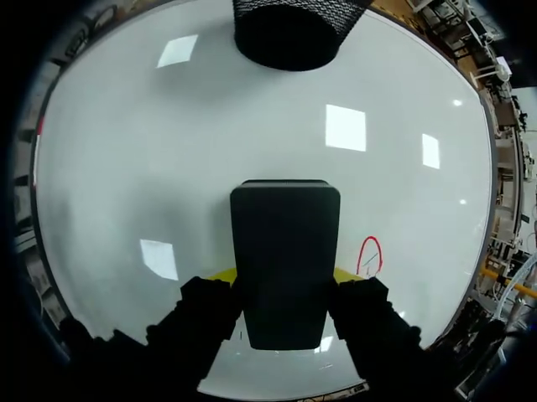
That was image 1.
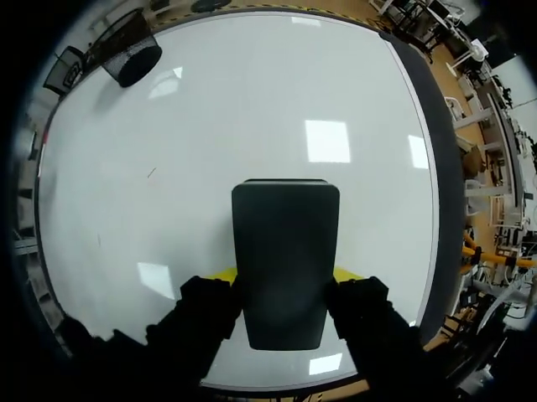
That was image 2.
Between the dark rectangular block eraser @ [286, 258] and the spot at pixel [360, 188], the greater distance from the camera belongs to the spot at pixel [360, 188].
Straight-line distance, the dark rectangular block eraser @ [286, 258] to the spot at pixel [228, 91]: 16.7 cm.
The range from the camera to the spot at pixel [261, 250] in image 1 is 8.4 cm.
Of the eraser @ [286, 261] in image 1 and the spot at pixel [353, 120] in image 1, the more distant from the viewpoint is the spot at pixel [353, 120] in image 1.
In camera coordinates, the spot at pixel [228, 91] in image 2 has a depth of 14.9 cm.
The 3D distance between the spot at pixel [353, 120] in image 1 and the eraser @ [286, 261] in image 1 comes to 10.2 cm.
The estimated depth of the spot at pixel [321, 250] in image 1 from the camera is 8.4 cm.
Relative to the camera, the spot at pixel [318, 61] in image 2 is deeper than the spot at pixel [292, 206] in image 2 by 8.7 cm.
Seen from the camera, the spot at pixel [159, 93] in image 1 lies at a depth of 8.8 cm.
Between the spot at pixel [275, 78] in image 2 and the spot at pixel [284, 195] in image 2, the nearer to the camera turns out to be the spot at pixel [284, 195] in image 2.
